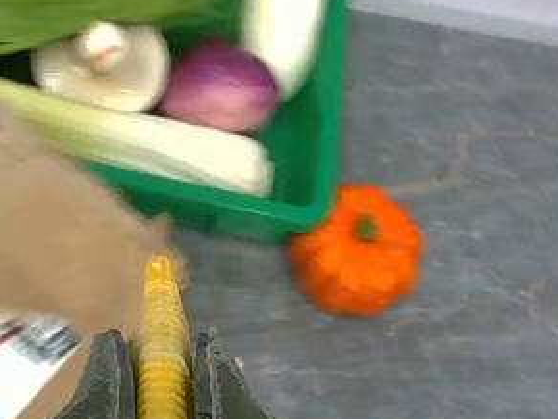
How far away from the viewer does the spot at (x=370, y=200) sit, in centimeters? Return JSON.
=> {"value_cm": 46.1}
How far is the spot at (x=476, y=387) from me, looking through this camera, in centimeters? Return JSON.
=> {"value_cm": 48.0}
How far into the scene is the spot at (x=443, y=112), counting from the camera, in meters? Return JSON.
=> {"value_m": 0.575}
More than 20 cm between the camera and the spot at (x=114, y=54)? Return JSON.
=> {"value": true}
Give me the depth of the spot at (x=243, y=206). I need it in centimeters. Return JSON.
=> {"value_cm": 42.3}
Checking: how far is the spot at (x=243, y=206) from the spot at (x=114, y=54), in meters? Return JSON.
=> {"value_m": 0.108}
